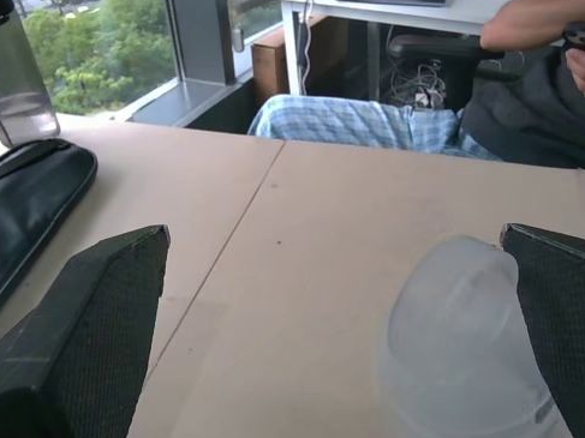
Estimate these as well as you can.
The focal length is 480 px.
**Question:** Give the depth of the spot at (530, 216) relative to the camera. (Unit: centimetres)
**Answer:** 45.8 cm.

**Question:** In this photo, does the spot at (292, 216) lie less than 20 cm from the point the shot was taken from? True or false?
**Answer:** false

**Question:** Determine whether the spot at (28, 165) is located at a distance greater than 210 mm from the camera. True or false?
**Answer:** true

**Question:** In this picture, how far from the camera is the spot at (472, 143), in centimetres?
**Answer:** The camera is 88.1 cm from the spot at (472, 143).

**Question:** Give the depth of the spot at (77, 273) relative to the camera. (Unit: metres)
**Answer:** 0.073 m.

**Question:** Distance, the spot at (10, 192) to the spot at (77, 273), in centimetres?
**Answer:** Close to 45.7 cm.

